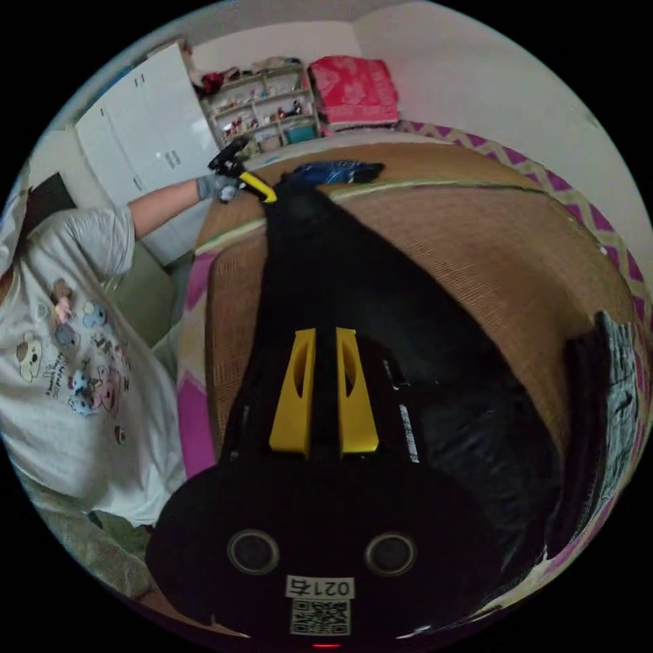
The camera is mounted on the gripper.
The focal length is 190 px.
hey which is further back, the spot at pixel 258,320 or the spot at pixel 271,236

The spot at pixel 271,236

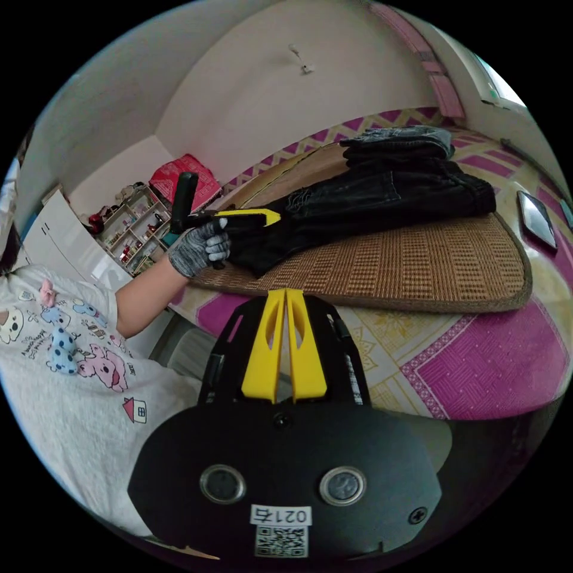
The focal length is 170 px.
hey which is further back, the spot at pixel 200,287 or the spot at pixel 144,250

The spot at pixel 144,250

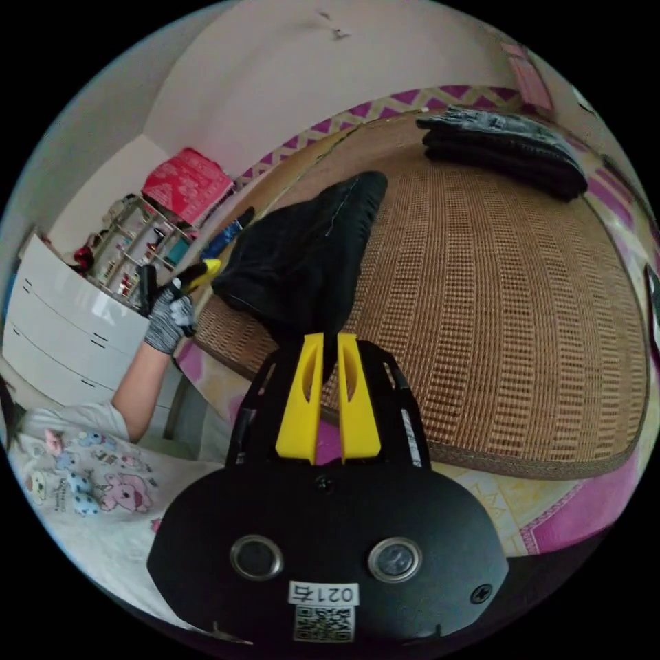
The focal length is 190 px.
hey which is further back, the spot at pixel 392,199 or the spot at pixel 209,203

The spot at pixel 209,203

